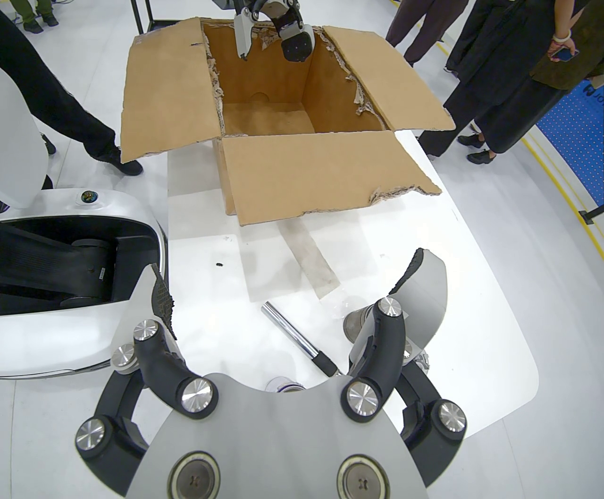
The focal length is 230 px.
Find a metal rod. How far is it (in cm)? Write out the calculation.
Location: (271, 312)
Edge pixels: (263, 305), (316, 356)
Apparent size = sqrt((316 - 263)^2 + (356 - 305)^2) = 74 px
Real size: about 10.3 cm
Depth = focal length * real size / apparent size = 230 * 10.3 / 74 = 32.0 cm
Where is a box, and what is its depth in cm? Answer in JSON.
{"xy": [311, 111], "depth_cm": 48.9}
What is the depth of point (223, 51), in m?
0.384
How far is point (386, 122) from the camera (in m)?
0.306
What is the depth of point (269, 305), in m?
0.333
